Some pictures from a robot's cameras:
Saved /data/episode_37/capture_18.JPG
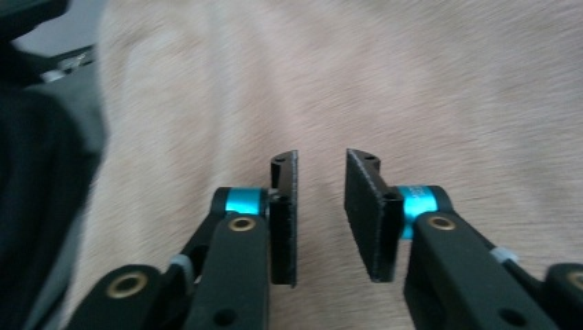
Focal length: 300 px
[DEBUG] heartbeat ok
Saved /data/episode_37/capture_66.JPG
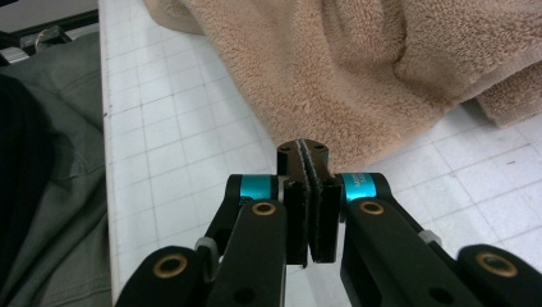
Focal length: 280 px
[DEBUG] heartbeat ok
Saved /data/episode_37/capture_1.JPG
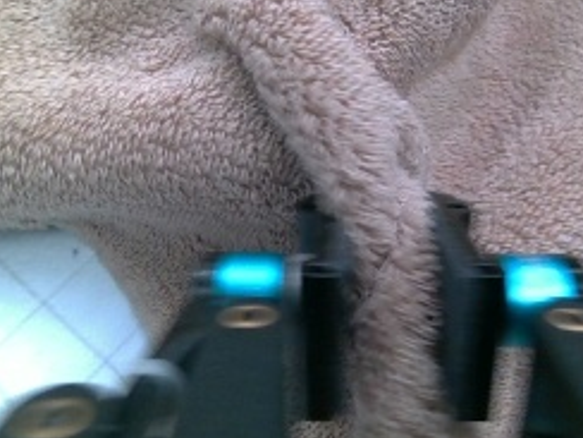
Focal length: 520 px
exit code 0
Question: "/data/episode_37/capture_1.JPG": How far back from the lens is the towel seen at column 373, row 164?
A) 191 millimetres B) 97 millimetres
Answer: B)

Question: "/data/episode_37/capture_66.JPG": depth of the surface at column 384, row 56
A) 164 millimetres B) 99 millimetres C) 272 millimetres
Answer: A)

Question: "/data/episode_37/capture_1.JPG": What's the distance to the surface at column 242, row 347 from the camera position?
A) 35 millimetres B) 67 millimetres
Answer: B)

